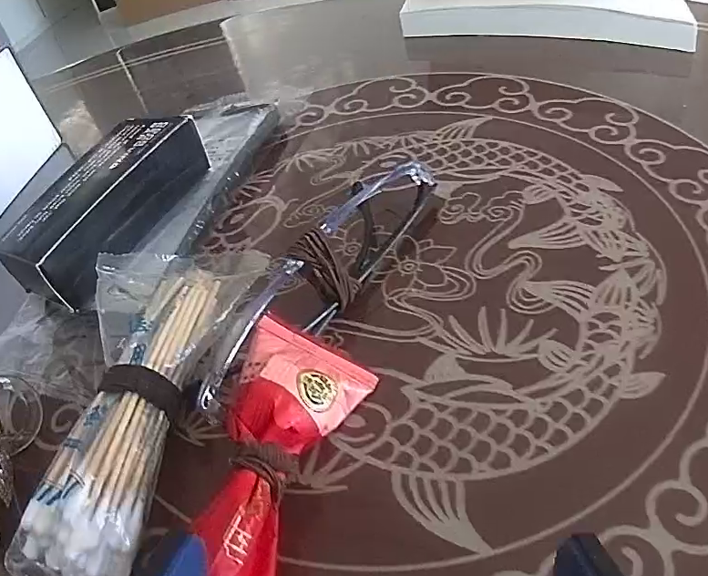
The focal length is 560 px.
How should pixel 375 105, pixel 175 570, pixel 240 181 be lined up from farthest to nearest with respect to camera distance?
pixel 375 105, pixel 240 181, pixel 175 570

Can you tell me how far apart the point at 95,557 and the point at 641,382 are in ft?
0.577

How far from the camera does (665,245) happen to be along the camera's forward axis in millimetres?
195

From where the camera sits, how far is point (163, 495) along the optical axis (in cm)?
17.0

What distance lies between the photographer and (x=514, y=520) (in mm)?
140

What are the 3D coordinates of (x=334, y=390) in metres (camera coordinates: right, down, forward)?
(-0.006, 0.031, 0.167)

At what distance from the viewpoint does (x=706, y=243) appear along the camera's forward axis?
19.2 centimetres

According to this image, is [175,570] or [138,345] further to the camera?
[138,345]

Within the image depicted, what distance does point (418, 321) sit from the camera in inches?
7.68

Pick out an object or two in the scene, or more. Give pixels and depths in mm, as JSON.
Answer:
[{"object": "flat white box", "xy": [550, 7], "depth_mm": 320}, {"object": "red packet", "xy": [259, 540], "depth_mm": 135}, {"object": "black box", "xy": [113, 194], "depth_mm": 228}]

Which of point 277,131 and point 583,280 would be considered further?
point 277,131

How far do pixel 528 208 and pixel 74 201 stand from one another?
0.196m

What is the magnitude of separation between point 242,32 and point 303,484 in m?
0.428

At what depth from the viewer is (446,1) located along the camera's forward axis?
13.86 inches

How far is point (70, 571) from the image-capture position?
0.132 meters

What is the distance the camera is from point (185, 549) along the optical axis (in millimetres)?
97

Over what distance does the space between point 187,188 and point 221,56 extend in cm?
22.6

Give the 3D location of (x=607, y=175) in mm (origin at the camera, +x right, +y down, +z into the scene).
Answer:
(111, -54, 229)
